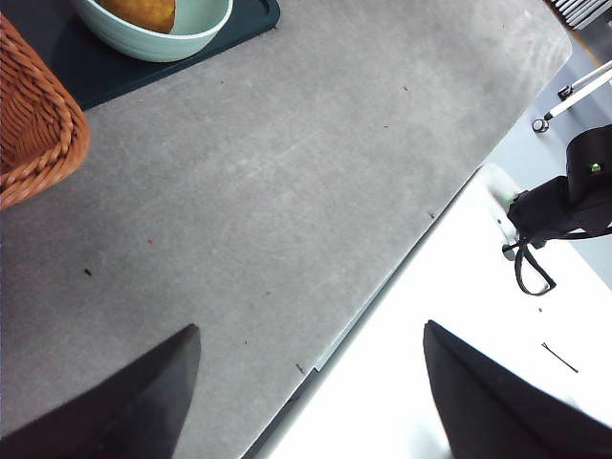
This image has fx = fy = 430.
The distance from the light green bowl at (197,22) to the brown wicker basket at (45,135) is 176mm.
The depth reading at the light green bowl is 361mm.
